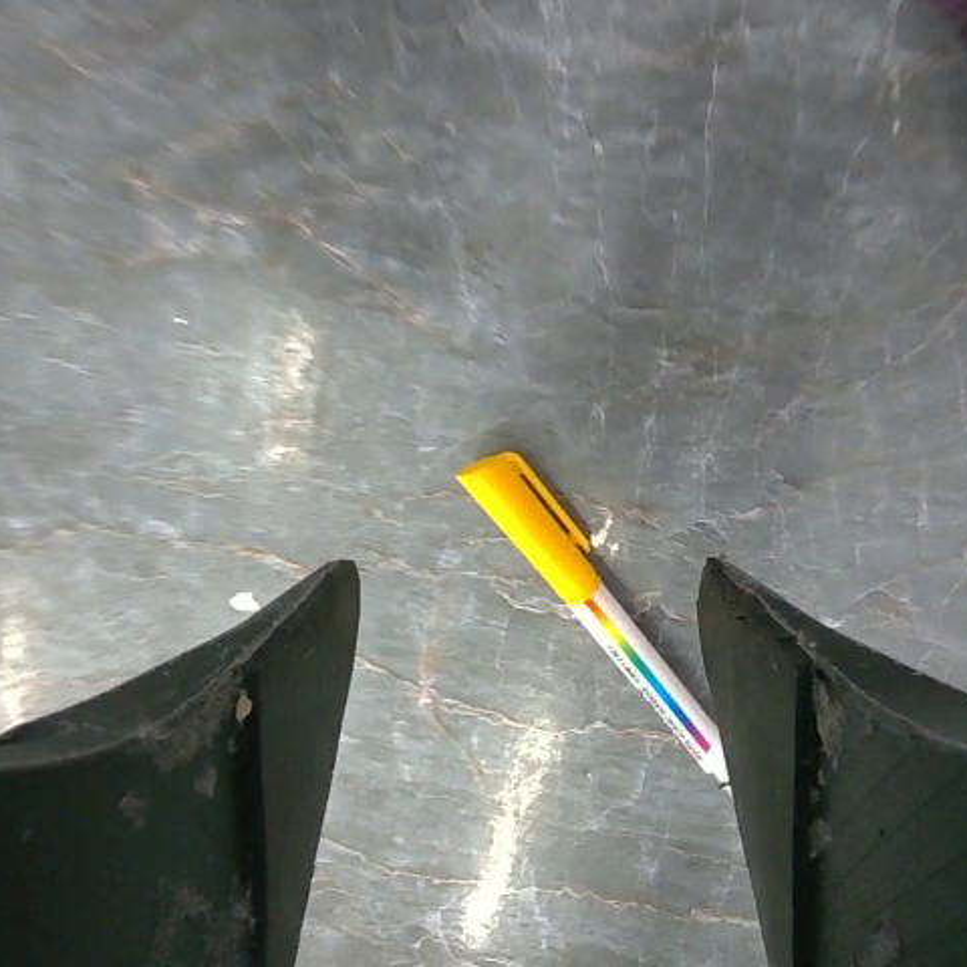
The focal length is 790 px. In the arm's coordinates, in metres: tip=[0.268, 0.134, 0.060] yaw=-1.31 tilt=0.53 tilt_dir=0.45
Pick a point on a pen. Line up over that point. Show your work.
Pen: pixel (593, 595)
Where the gripper would land: (547, 494)
Error right in the picture ≈ 0.012 m
Error up in the picture ≈ -0.025 m
Picture right, in the arm's axes = (cos(yaw), sin(yaw)) = (cos(-1.31), sin(-1.31)) = (0.258, -0.966)
Picture up, in the arm's axes = (-sin(yaw), cos(yaw)) = (0.966, 0.258)
Move = error right * picture right + error up * picture up = 0.012 * (0.258, -0.966) + (-0.025) * (0.966, 0.258) = (-0.021, -0.018) m
Target = tip + move = (0.268, 0.134) + (-0.021, -0.018) = (0.247, 0.116) m
Length of the move = sqrt((-0.021)^2 + (-0.018)^2) = 0.028 m
Lined up to begin with (within 0.02 m)? 0.028 >= 0.02, so no
